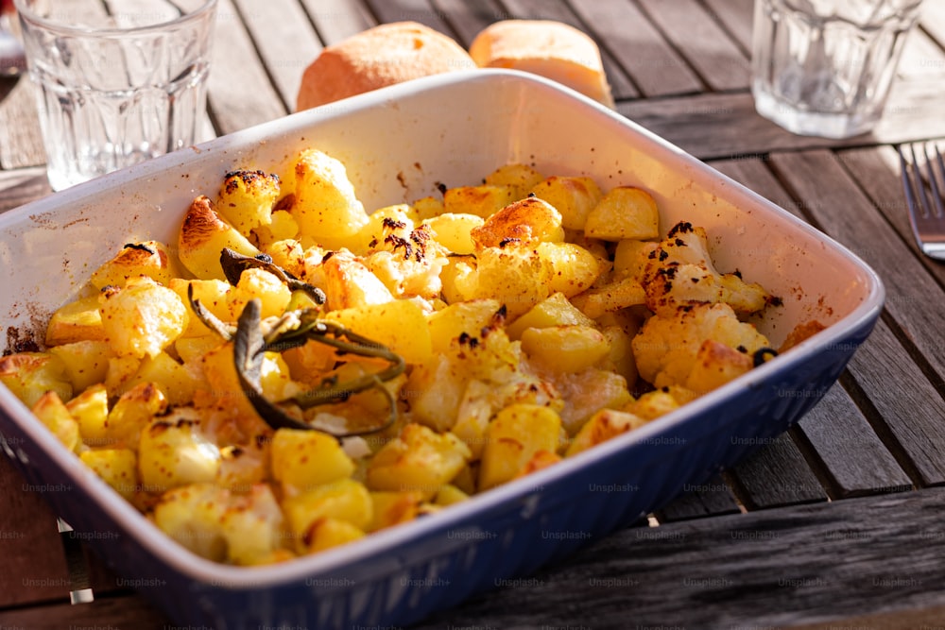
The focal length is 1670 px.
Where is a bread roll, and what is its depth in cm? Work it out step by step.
Position in the image: (379, 61)
Endpoints: (301, 82), (458, 44)
Span in pixels = √((458 − 301)² + (82 − 44)²) = 162 px
Real span ≈ 8.1 cm
Depth = focal length × real span ÷ span in pixels = 1670 × 8.1 ÷ 162 = 83.5 cm
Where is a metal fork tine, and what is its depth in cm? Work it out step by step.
Position in the image: (919, 184)
Endpoints: (910, 144), (925, 215)
Span in pixels = √((925 − 910)² + (215 − 144)²) = 73 px
Real span ≈ 3.6 cm
Depth = focal length × real span ÷ span in pixels = 1670 × 3.6 ÷ 73 = 82.4 cm
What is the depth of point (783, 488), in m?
0.652
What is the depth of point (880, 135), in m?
0.888
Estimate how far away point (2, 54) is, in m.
0.896
